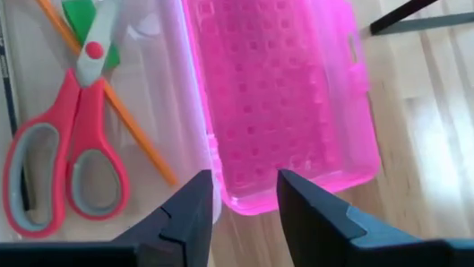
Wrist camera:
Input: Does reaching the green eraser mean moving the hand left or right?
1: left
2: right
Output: 1: left
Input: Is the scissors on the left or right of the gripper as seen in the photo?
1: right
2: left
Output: 2: left
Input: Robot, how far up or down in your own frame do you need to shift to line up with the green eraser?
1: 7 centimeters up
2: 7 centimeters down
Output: 1: 7 centimeters up
